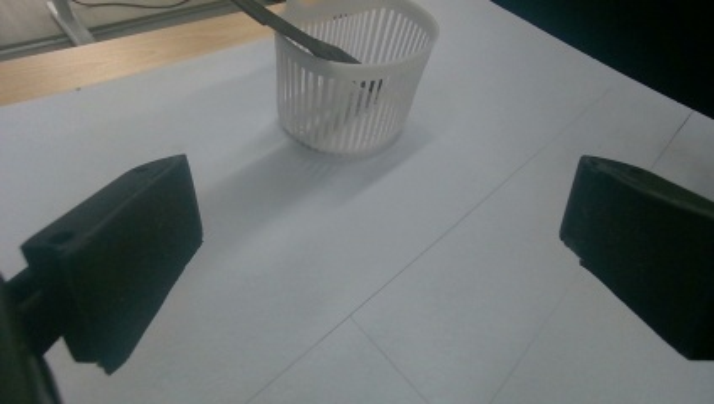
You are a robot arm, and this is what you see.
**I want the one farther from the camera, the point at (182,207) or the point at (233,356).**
the point at (233,356)

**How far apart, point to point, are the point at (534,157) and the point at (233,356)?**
32.5 centimetres

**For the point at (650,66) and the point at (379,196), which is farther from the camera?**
the point at (650,66)

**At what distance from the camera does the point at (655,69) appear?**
73.3 centimetres

